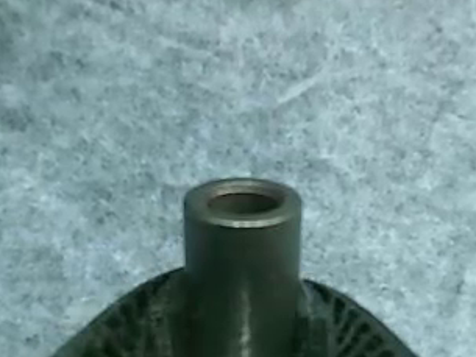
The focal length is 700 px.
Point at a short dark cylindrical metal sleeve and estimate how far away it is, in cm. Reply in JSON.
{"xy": [241, 222], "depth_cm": 10.2}
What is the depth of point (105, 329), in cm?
10.4
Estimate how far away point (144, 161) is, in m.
0.152
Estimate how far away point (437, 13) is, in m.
0.160
